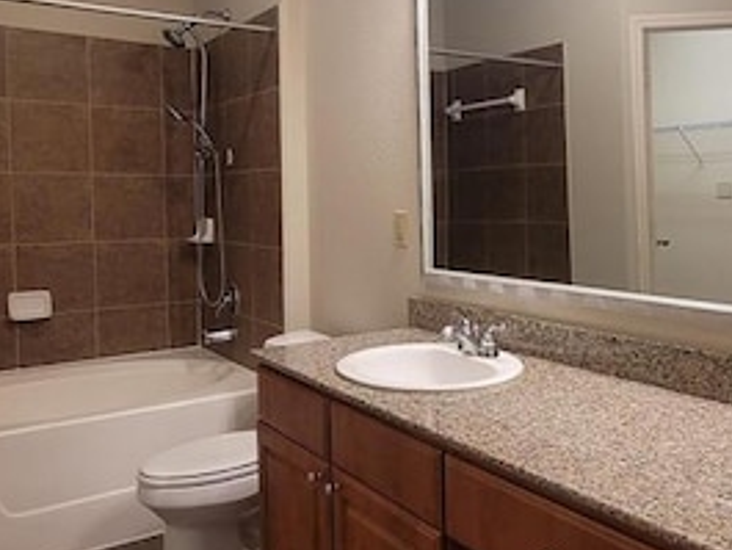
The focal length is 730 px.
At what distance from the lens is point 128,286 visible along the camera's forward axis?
3.61 metres

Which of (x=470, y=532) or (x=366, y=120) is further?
(x=366, y=120)

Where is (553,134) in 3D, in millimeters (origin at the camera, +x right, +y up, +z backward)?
(479, 355, -1749)

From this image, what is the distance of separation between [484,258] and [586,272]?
0.38 meters

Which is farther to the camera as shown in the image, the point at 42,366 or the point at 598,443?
the point at 42,366

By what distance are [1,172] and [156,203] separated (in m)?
0.62

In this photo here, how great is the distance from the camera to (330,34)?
2.60m

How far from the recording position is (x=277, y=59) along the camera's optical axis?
279 centimetres

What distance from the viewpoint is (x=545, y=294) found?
175 cm

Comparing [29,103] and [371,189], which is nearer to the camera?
[371,189]

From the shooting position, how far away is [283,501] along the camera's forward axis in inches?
74.0

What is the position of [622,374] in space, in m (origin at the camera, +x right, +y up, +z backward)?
(0.56, -0.21, -1.50)

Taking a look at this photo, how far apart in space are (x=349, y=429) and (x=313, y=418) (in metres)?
0.16

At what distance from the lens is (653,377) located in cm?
143

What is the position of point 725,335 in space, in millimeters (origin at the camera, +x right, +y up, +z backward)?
(693, -116, -1310)

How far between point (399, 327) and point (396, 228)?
0.32m

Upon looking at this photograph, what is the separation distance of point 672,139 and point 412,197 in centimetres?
94

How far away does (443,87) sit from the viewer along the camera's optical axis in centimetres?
208

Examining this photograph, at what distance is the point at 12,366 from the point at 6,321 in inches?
7.5

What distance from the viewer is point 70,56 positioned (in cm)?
341

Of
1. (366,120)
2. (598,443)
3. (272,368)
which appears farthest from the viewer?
(366,120)

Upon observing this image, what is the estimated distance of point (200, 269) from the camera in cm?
370

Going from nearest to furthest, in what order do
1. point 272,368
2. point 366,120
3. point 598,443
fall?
point 598,443, point 272,368, point 366,120
